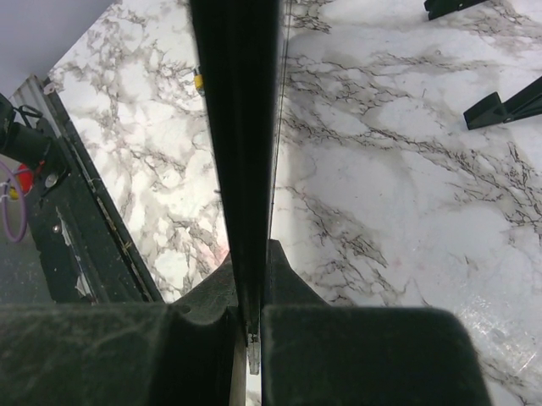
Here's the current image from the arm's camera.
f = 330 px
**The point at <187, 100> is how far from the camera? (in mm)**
499 mm.

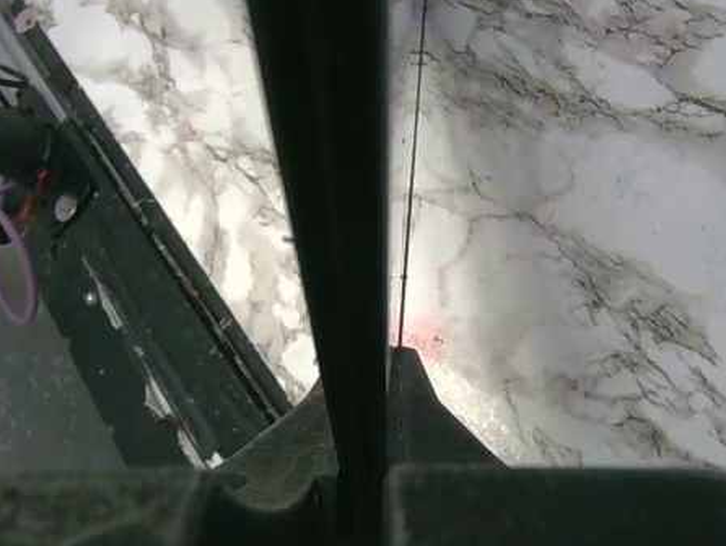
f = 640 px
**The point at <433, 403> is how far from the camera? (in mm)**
103 mm.

